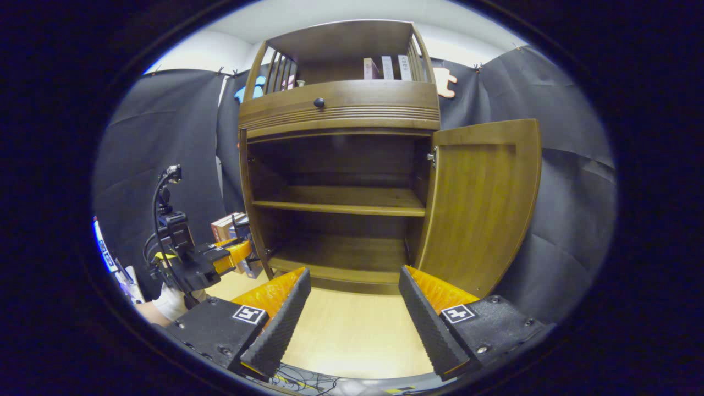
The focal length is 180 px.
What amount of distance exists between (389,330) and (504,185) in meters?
0.54

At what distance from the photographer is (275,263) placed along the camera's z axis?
23.84 inches

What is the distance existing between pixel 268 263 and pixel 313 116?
60.4 cm

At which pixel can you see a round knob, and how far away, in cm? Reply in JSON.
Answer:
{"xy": [319, 102], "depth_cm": 35.4}

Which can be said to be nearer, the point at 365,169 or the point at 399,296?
the point at 399,296

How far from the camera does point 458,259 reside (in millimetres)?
258

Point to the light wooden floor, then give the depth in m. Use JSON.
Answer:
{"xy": [352, 330], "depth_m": 0.405}

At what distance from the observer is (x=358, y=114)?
366 mm

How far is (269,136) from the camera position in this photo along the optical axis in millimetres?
412

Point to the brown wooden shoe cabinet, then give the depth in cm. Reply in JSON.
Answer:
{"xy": [341, 110], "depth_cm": 36.8}

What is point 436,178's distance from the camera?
14.29 inches

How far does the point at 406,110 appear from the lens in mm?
345

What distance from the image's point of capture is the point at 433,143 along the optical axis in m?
0.36

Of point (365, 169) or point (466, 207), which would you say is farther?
point (365, 169)

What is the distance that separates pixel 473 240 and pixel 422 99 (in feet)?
1.20

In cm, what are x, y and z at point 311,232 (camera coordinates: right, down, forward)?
(-22.1, 18.2, 88.8)

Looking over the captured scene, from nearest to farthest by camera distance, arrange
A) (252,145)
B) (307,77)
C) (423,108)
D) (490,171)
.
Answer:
(490,171)
(423,108)
(252,145)
(307,77)

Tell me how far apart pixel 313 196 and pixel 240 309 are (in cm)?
52.8

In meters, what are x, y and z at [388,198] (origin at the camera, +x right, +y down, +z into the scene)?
(0.111, -0.013, 0.558)

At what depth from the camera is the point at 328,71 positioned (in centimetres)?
64.2
